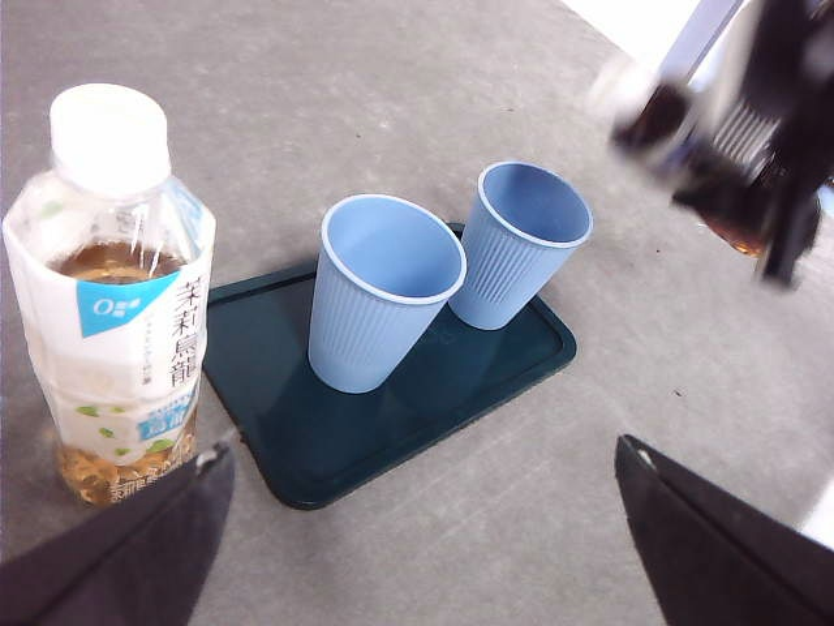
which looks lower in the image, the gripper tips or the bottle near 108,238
the gripper tips
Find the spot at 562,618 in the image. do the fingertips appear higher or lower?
higher
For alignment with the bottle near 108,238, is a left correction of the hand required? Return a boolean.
true
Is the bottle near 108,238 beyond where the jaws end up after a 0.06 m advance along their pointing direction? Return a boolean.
true
